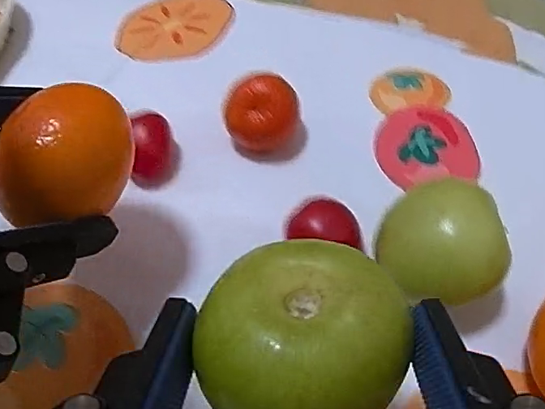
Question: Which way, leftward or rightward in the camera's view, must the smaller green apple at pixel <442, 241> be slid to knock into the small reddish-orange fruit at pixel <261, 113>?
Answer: Leftward.

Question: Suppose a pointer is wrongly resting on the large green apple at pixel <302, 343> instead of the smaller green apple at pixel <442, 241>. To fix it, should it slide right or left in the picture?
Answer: Right.

